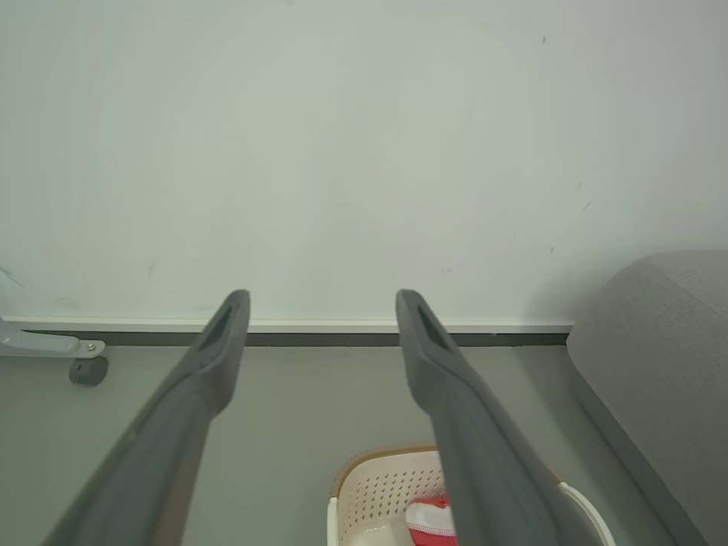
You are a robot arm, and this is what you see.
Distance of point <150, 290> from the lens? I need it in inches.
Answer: 25.4in.
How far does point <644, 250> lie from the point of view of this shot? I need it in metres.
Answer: Looks like 0.762m.
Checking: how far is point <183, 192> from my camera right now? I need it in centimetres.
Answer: Looks like 56.3cm.
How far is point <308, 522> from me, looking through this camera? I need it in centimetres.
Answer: I'd estimate 49.5cm.
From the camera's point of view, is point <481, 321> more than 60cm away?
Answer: Yes.
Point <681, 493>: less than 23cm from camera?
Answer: No.
